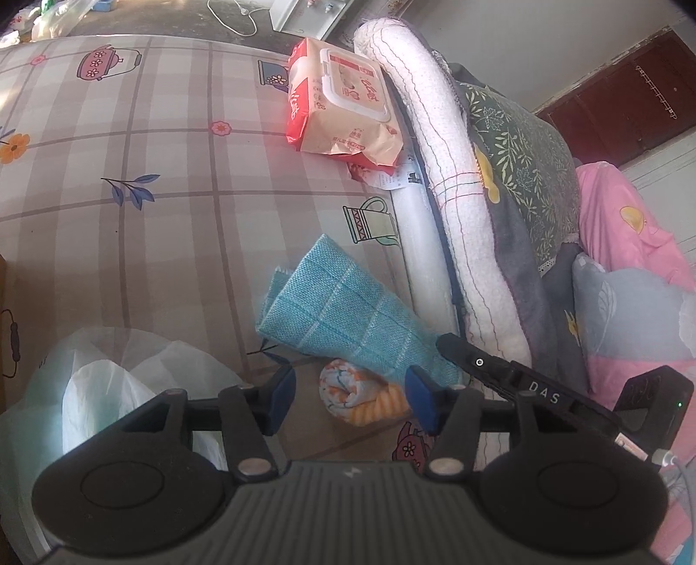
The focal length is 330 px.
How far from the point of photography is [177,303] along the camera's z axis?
0.203m

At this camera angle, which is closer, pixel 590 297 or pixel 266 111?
pixel 266 111

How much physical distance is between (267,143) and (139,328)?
20.4 centimetres

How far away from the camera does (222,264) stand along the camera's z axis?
228 mm

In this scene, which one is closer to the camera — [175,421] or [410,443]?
[175,421]

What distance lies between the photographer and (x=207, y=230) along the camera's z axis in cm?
22.8

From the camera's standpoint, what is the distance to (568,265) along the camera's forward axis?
1.737 ft

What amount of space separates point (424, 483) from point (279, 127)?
0.329 m

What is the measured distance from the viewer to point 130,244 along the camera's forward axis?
0.193 meters

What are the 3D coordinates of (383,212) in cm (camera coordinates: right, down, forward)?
(3.2, -8.8, 32.8)

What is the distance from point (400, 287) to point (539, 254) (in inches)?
9.12

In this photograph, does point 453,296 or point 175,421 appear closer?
point 175,421

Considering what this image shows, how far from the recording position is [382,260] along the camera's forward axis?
1.012 ft

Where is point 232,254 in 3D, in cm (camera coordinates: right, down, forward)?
(-9.1, -3.2, 23.4)

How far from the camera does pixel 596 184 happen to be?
0.564 metres

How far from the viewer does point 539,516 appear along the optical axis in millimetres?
41

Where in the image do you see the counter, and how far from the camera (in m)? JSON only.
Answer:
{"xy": [174, 183], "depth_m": 0.222}

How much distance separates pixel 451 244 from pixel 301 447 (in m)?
0.231

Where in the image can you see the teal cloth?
[344,317]

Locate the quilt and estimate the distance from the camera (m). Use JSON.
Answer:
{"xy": [440, 174], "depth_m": 0.306}

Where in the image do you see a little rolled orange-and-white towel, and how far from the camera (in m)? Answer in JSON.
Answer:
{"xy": [348, 396], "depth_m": 0.208}
